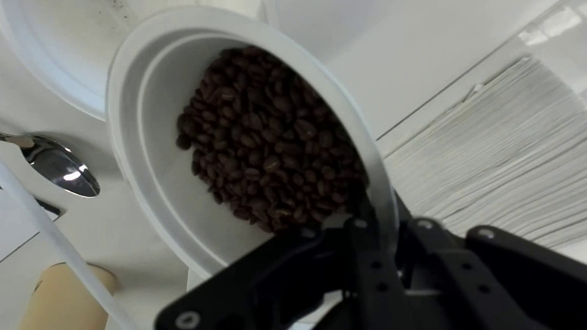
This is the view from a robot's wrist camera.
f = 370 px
> Which would the camera see as farther away: the spot at (104, 8) or the white bowl at (160, 150)?
the spot at (104, 8)
> Order the spot at (483, 322) and the spot at (491, 18) by distance to the camera: which is closest?
the spot at (483, 322)
> Depth reading at the spot at (189, 127)? I need it in centimeters. Roughly is fine.
19 cm
> Tell me the distance from the viewpoint to the spot at (373, 127). I need it in centimeters. Roughly is fine.
35 cm
> In this picture, how far from the camera is the spot at (9, 183)? I need it in centimeters. Roughly is fine.
24 cm
> does the spot at (275, 204) sit further than 10 cm away from the lens
yes
> Length of the straight line joining the white bowl at (160, 150) and the spot at (275, 204)? I need it in centimeters. Roughly is fine.
7 cm
